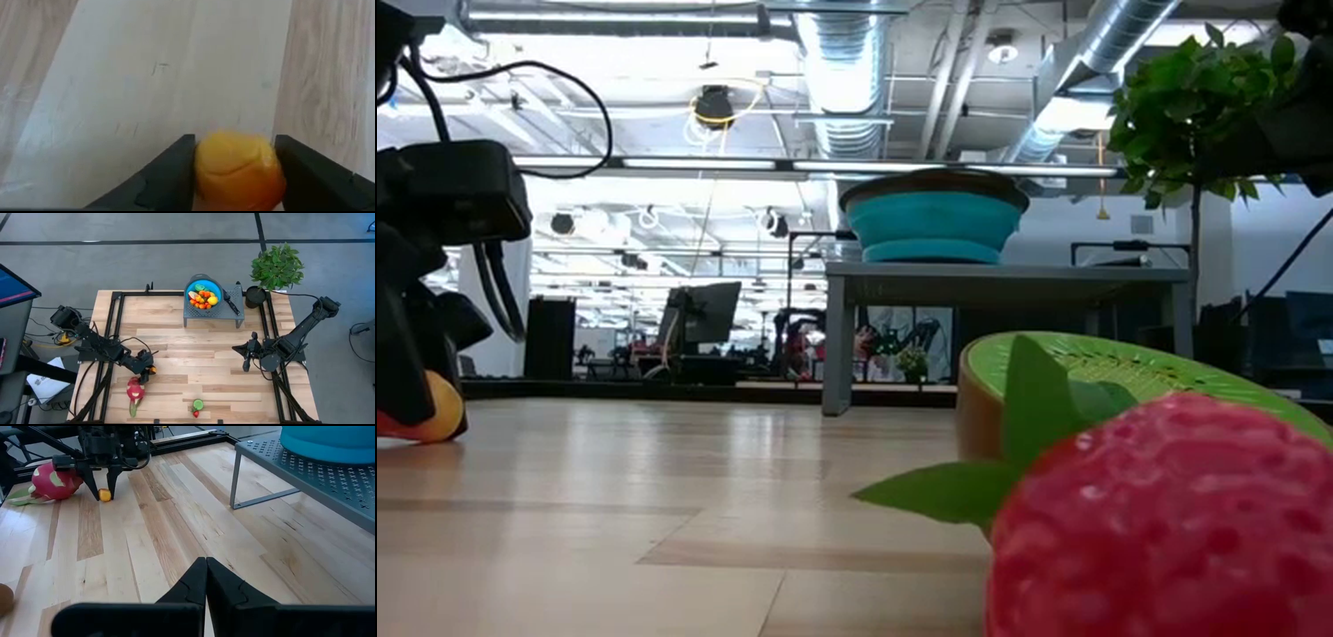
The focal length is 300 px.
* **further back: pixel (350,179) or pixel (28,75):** Pixel (28,75).
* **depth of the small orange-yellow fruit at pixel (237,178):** 8.5 centimetres.
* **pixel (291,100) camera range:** 12.7 centimetres.
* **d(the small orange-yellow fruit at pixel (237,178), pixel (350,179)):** 3.0 centimetres.
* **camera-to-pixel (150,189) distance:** 6.6 centimetres.
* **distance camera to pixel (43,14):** 11.2 centimetres.
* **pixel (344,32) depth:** 14.1 centimetres.
